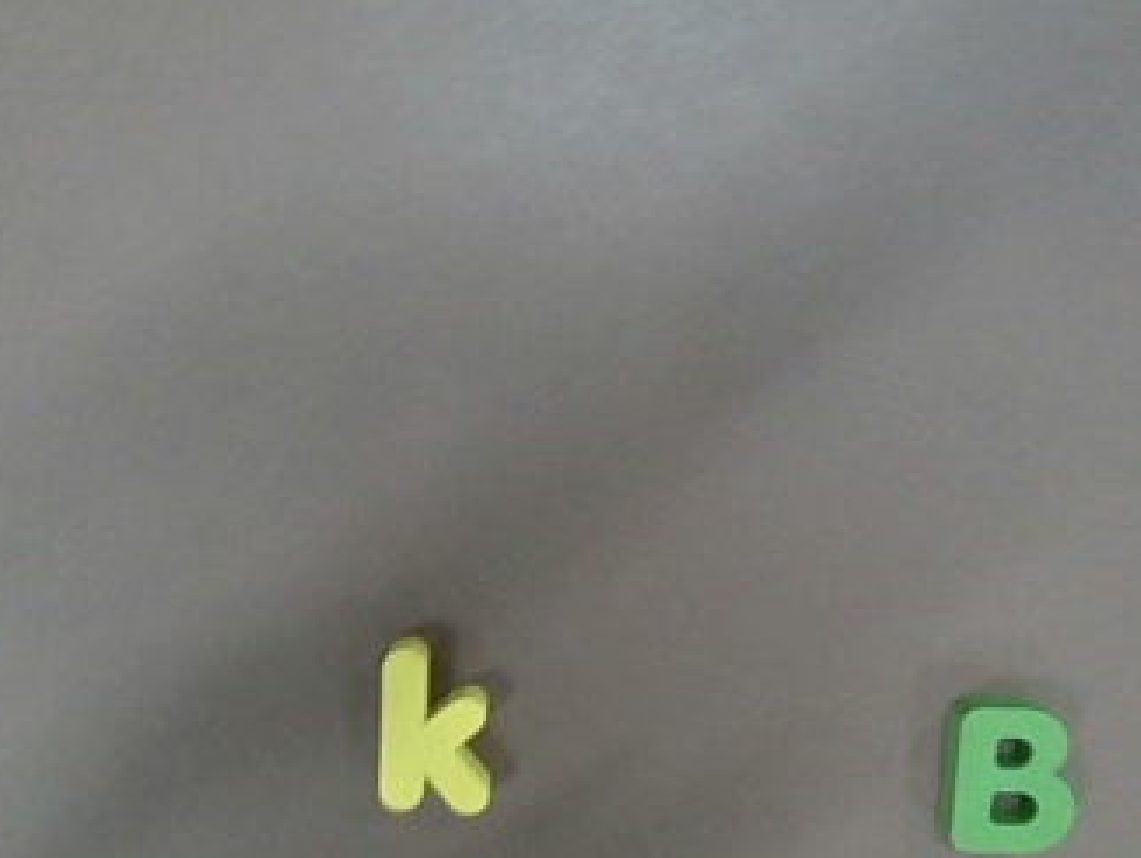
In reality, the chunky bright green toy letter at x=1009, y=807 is 22mm wide.
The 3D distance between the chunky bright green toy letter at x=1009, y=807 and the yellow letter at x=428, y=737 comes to 120mm.
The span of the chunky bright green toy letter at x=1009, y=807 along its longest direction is 31mm.
